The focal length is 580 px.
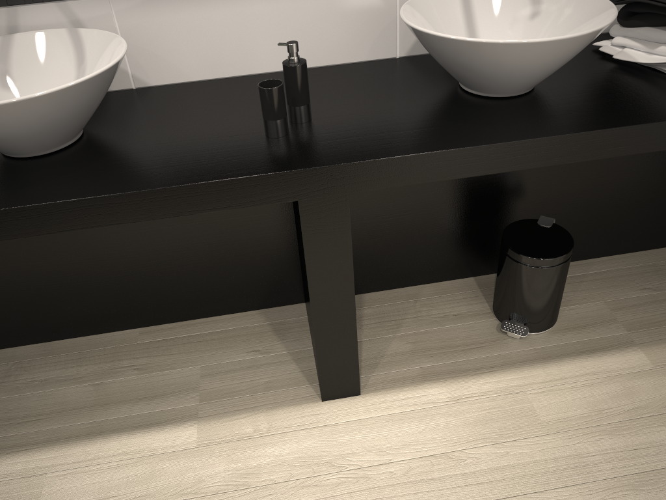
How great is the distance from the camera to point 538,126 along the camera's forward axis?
1438mm

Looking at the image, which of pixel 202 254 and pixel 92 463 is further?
pixel 202 254

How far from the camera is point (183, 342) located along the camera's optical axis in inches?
82.2

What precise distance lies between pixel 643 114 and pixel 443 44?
0.54 meters

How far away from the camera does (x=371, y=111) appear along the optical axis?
1578 mm

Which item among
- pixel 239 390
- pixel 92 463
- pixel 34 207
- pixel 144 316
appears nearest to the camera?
pixel 34 207

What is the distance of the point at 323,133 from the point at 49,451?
127 centimetres

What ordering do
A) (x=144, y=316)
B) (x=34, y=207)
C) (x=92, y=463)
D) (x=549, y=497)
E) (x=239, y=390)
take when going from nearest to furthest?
(x=34, y=207), (x=549, y=497), (x=92, y=463), (x=239, y=390), (x=144, y=316)

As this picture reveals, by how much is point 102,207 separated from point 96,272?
755 mm

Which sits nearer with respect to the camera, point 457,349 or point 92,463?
point 92,463

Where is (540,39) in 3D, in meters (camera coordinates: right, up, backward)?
(0.48, 0.44, -1.32)

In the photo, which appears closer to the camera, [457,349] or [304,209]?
[304,209]

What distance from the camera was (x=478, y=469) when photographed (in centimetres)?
161

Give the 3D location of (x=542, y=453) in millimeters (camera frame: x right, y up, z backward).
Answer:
(595, -632, -1640)

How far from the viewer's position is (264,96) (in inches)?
55.8

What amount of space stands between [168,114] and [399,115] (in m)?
0.66

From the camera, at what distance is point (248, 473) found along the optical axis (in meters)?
1.65

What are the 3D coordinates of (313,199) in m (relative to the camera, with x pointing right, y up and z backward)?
(-0.05, 0.08, -1.40)

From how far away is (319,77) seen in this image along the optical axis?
5.93ft

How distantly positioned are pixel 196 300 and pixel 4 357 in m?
0.71

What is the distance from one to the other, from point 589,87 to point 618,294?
0.90m

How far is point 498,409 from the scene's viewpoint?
177 cm

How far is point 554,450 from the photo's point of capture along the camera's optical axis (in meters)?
1.65
